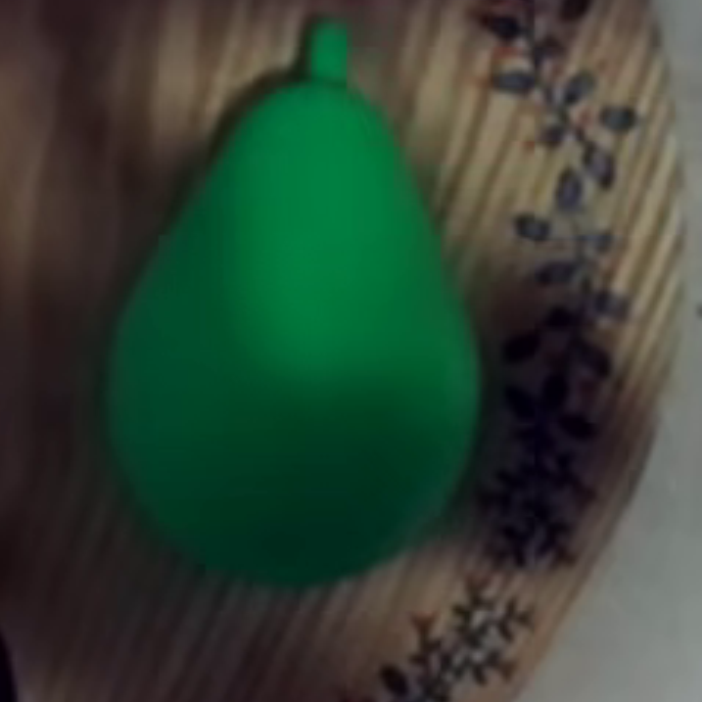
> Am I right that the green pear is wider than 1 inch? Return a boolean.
True
